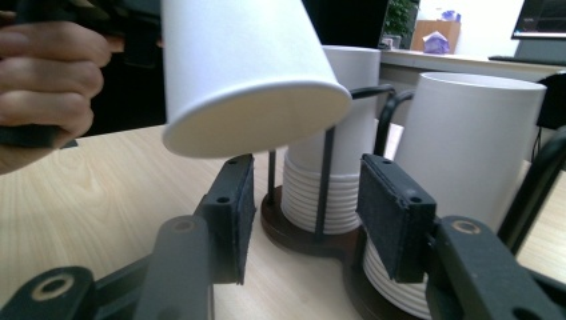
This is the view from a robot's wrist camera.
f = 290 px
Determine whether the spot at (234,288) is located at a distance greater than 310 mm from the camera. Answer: no
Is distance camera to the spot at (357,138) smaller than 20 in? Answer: yes
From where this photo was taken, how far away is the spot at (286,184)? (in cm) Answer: 24.5 cm, roughly.
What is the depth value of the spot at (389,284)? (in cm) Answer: About 17.5 cm.
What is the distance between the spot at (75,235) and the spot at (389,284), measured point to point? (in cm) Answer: About 24.3 cm, straight-line.
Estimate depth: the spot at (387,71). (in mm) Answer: 1667 mm from the camera.
